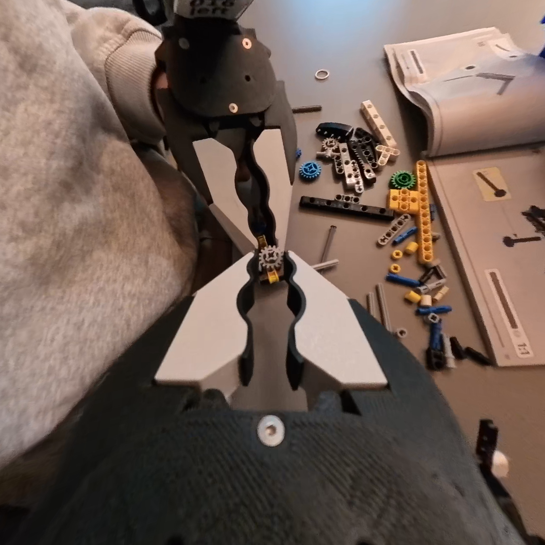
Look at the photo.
Input: Let me know the depth of the point at x=385, y=121. (in inches) A rough figure will do. Digits only.
Output: 10
Input: Could you check which is nearer to the camera, the point at x=400, y=2 or the point at x=261, y=320?
Output: point at x=261, y=320
Input: which one closer to camera, the point at x=167, y=21 or the point at x=479, y=174?
Output: point at x=479, y=174
Input: Depth reading at the point at x=393, y=206 (inches)? A rough figure will do. Digits only.
Output: 8
Input: what depth is the point at x=228, y=254 at
(in inches) A rough figure will do. Digits only.
Output: 9
